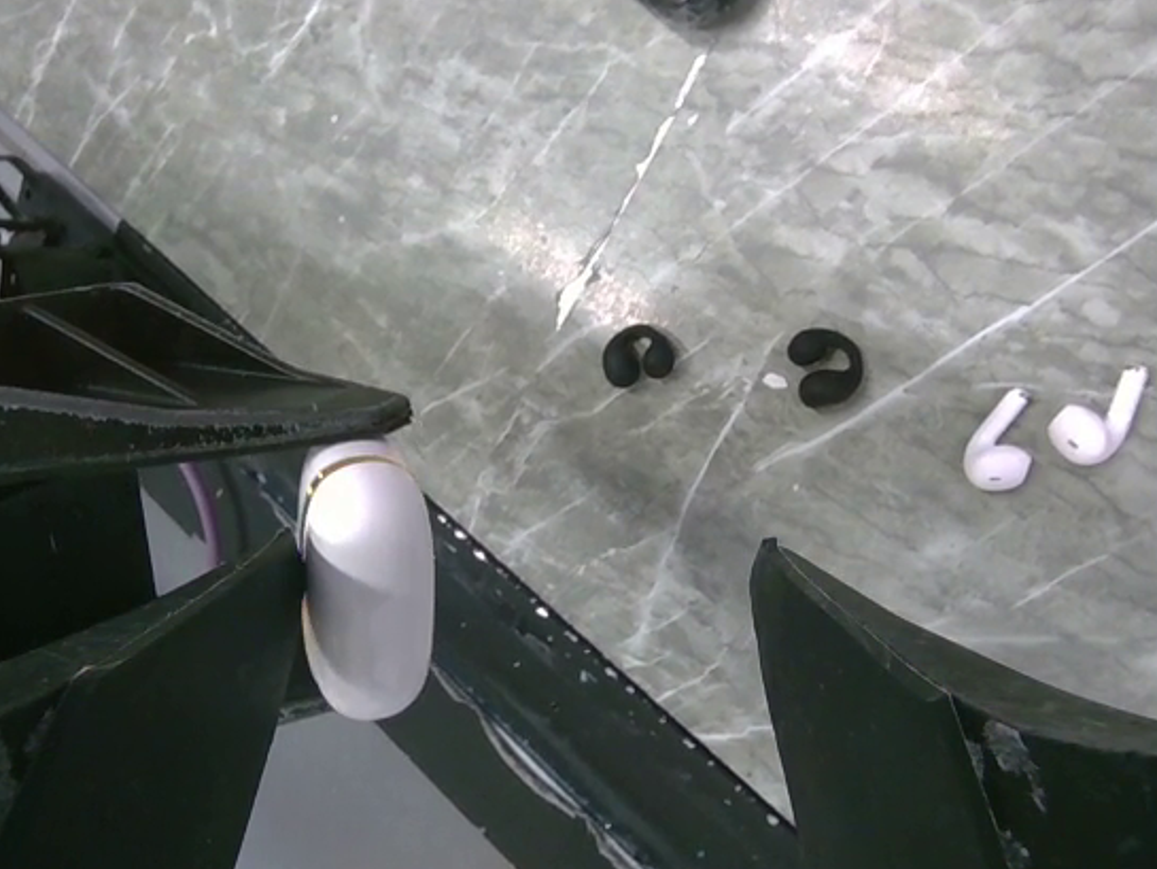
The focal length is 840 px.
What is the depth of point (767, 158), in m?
0.284
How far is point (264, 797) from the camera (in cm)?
47.5
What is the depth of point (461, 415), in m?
0.366
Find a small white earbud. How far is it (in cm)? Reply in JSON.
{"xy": [1088, 440], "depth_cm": 23.7}
